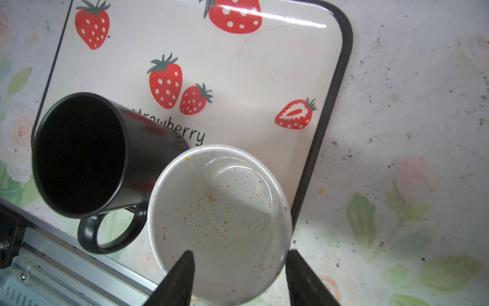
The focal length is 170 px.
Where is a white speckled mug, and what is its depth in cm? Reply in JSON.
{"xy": [219, 212], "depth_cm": 19.2}
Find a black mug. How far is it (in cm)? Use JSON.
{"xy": [79, 154], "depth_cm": 14.9}
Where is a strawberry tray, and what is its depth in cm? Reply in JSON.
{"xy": [265, 66], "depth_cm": 19.5}
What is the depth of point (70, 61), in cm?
24.4
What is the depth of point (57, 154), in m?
0.135
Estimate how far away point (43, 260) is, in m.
0.246
